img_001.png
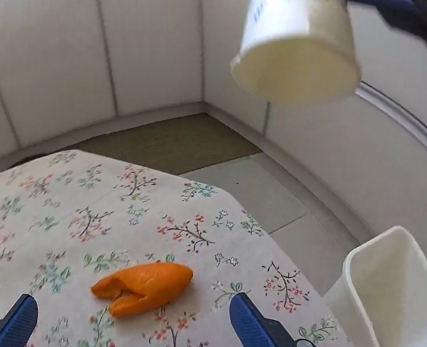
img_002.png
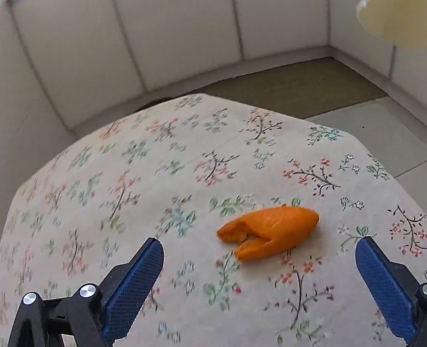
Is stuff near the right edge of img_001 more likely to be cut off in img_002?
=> yes
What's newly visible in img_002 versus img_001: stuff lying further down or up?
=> down
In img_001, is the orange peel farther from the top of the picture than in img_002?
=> yes
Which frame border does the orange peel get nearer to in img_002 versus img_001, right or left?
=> right
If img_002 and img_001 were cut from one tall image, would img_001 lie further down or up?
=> up
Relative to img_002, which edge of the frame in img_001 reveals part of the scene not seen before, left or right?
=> right
